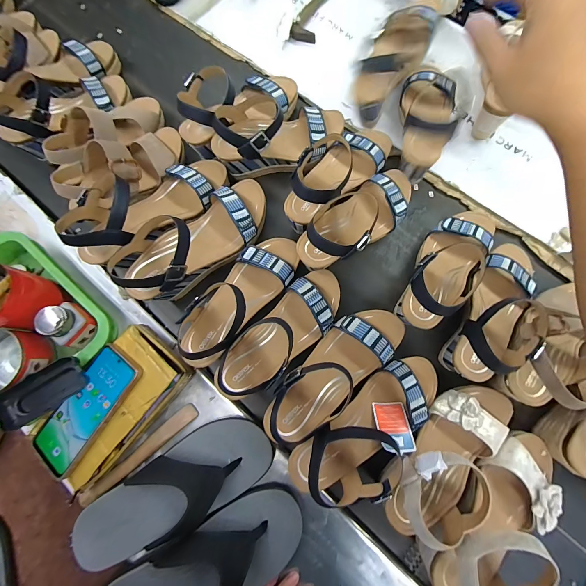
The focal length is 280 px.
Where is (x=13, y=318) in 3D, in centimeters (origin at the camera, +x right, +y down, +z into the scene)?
(-38.3, 3.5, 38.8)

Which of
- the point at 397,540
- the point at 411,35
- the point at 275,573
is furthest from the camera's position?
the point at 411,35

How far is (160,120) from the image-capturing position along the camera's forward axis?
566mm

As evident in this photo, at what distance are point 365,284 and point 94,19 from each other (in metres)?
0.887

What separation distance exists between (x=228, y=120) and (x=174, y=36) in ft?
1.263

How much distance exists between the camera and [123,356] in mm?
403

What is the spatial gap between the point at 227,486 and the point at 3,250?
508mm

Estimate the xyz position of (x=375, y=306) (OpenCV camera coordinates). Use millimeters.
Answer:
(143, 23, 490)

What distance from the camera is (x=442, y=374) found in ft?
1.513

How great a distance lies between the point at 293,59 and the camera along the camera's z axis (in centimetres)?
61.3

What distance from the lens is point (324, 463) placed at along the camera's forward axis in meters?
0.368

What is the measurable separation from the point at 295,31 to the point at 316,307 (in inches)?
23.70

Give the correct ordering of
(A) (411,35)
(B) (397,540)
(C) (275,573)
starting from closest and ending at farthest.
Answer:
(C) (275,573) < (B) (397,540) < (A) (411,35)

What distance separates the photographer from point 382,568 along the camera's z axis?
390 mm

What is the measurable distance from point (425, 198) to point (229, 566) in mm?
632

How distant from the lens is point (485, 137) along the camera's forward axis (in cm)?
52.4

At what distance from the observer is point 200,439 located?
0.414 metres

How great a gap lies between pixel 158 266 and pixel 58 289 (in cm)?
16.0

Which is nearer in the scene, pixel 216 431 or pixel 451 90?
pixel 216 431

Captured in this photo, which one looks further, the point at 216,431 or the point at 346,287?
the point at 346,287

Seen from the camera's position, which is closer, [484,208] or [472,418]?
[472,418]

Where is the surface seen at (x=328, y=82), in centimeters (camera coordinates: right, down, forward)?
(7.6, -44.8, 60.2)

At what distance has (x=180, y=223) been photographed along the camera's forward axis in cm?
36.9
